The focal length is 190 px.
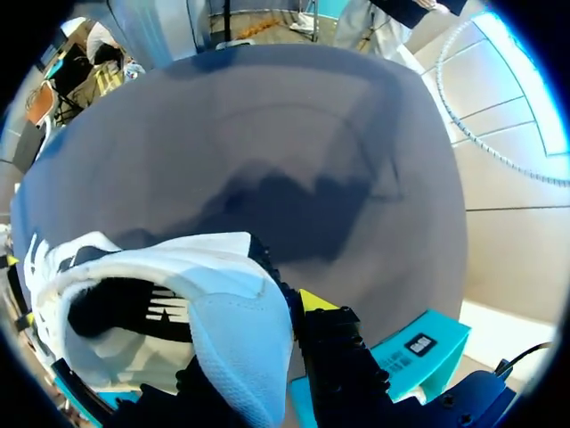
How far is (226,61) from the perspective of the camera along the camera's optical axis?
0.791 ft

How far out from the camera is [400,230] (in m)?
0.296

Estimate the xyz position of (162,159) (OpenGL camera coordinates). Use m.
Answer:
(-0.178, 0.087, -0.226)

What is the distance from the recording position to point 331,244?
270 mm

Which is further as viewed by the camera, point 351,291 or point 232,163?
point 351,291

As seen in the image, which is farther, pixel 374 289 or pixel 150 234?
pixel 374 289

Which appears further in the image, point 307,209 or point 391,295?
point 391,295

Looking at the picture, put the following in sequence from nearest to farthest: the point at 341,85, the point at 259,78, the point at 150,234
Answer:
the point at 150,234
the point at 259,78
the point at 341,85

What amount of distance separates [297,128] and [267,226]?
15.2 cm

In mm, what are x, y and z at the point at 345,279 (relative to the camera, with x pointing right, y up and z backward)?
(96, -96, -273)

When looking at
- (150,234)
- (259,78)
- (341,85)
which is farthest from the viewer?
(341,85)

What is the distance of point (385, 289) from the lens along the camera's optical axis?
0.948 ft

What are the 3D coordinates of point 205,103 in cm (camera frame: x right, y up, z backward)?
(-12.2, 17.9, -23.7)

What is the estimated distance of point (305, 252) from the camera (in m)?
0.262

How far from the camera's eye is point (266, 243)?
0.252 metres

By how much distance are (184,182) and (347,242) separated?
0.833ft

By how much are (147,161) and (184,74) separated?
0.174m

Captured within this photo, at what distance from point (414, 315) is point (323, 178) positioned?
1.206 ft

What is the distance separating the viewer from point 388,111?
0.299m

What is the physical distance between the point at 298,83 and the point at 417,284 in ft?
1.493

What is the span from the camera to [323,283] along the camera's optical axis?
26.7 cm

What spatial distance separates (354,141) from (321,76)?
0.144 meters

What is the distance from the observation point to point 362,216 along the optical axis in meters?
0.280
